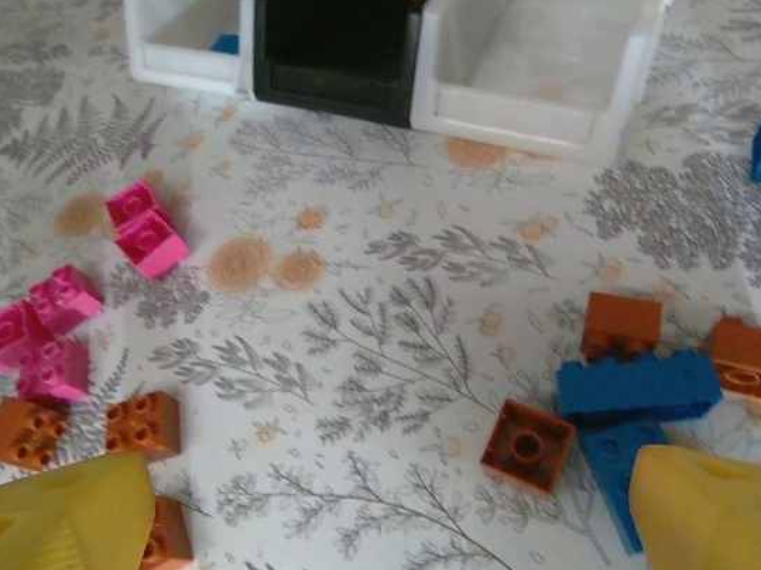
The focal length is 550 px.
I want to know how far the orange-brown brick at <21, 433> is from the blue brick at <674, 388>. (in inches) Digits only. 12.6
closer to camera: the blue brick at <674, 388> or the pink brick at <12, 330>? blue brick
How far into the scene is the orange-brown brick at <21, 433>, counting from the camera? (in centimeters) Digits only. 28.7
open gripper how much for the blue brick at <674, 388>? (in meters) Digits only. 0.025
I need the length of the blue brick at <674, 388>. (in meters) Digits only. 0.064
